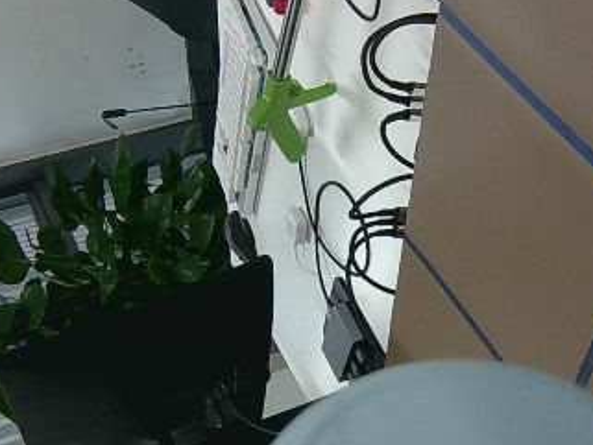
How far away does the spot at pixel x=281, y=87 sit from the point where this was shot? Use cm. 96.4
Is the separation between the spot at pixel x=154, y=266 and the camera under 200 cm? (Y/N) N
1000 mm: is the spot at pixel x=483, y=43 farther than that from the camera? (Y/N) N
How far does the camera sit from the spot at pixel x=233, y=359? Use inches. 43.2
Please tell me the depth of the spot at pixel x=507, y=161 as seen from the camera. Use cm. 60.3
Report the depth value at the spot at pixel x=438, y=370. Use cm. 12.7
